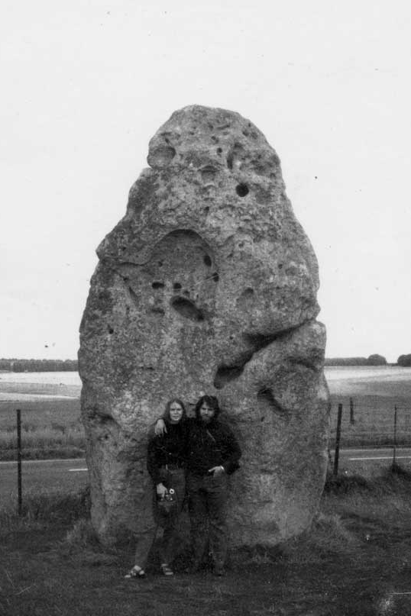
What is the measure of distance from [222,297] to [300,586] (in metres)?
3.55

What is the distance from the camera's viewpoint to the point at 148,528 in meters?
9.72

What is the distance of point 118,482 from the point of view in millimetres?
10780

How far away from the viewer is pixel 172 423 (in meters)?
9.73

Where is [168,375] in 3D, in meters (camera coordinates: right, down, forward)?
(-0.46, 0.84, 10.84)

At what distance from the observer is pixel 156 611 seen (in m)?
8.41

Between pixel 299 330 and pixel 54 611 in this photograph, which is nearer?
pixel 54 611

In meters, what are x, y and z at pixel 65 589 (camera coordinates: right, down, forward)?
(-1.46, 2.94, 9.01)

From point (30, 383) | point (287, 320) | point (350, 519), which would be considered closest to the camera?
point (287, 320)

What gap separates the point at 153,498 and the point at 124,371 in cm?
179

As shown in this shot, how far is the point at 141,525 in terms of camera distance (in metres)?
10.2

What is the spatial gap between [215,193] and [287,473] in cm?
367

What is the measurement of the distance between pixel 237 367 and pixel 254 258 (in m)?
1.41

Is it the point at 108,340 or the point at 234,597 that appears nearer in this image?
the point at 234,597

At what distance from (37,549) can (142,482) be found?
1.60 meters

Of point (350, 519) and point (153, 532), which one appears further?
point (350, 519)

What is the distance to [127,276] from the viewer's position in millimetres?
11155

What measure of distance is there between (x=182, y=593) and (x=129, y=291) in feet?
12.8

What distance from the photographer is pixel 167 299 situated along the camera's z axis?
36.3 feet

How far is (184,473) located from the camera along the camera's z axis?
989 cm

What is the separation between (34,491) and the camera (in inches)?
605

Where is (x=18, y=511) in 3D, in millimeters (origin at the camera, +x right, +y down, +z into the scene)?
(-2773, 3028, 12834)

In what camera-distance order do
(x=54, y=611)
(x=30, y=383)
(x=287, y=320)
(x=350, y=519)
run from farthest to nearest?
(x=30, y=383) → (x=350, y=519) → (x=287, y=320) → (x=54, y=611)
